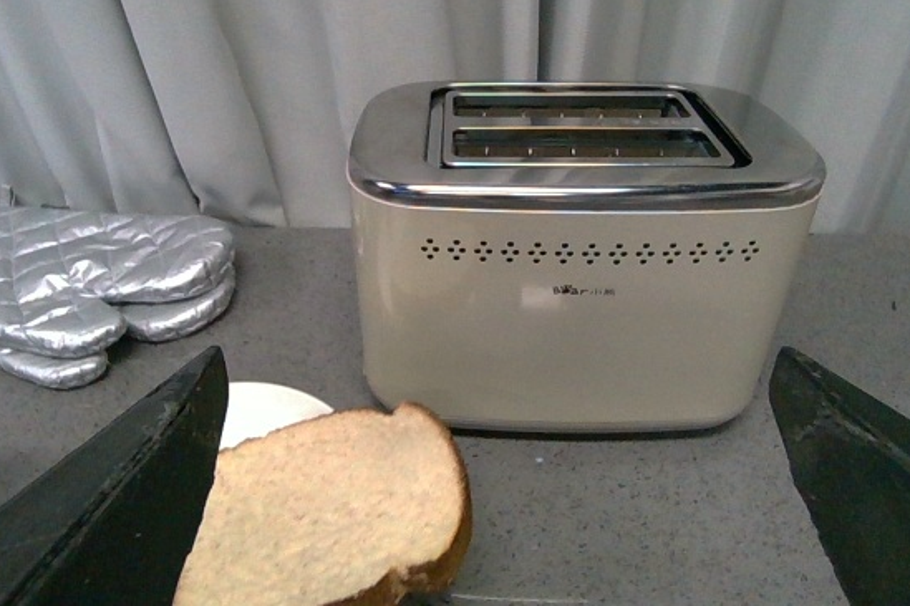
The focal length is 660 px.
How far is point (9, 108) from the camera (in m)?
0.598
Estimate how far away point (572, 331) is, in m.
0.358
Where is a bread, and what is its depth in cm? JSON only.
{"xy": [333, 515], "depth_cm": 29.2}
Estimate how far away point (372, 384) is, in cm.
41.5
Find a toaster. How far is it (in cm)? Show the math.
Pixel: (580, 260)
Opposite edges: (357, 258), (798, 258)
Size in pixels = 798 − 357 = 441 px
Physical size ≈ 23.5 cm
Distance from the camera = focal length × physical size ÷ size in pixels = 660 × 23.5 ÷ 441 = 35.2 cm
